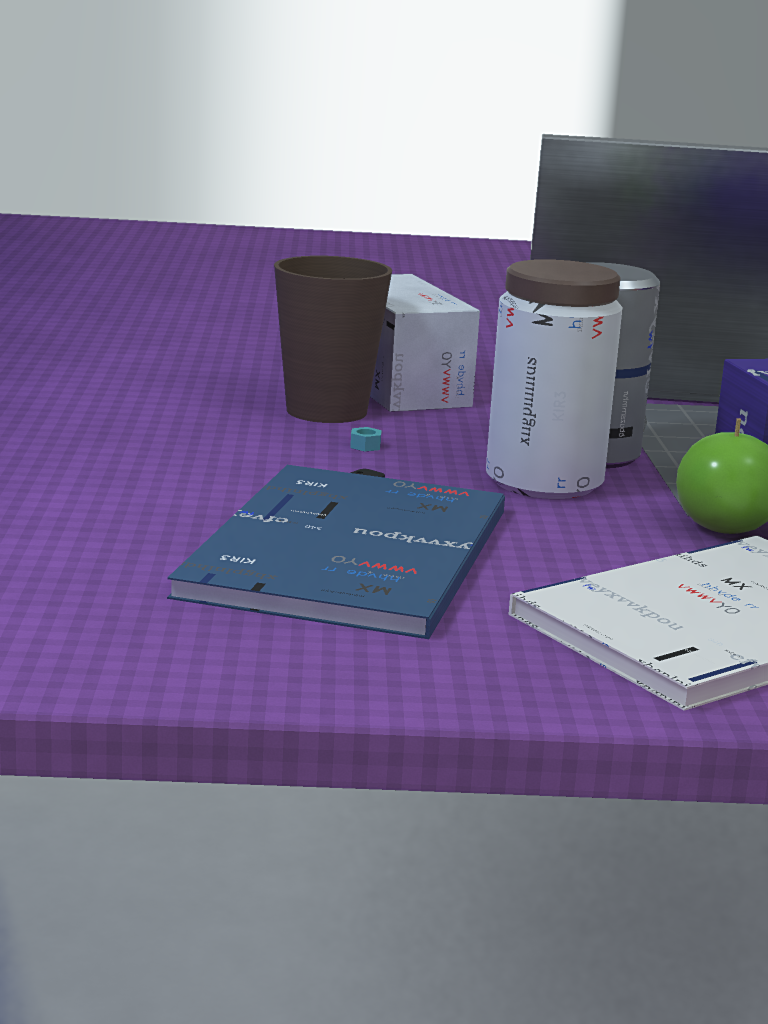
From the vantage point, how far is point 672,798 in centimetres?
71.7

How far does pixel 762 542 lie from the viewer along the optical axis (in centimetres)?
91.5

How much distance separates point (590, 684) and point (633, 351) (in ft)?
1.11

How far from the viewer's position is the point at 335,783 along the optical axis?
2.331ft

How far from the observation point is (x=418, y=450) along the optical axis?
3.540 ft

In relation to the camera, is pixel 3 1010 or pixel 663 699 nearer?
pixel 663 699

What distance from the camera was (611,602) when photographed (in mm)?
820

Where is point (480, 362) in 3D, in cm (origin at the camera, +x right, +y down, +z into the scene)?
(7.6, -11.8, 130.6)

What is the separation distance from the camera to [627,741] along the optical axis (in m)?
0.71

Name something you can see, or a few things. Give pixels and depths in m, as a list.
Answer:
- book (667, 621): 0.802 m

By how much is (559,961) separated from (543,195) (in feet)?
3.19

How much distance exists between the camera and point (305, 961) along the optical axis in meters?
1.78

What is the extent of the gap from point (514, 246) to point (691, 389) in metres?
0.61

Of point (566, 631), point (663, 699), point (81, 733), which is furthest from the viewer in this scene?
point (566, 631)

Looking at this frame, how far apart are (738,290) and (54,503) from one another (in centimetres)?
51.9

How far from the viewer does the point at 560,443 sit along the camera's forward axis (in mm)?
984

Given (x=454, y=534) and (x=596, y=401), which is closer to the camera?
(x=454, y=534)

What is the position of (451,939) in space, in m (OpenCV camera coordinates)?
(0.075, 0.474, 1.835)
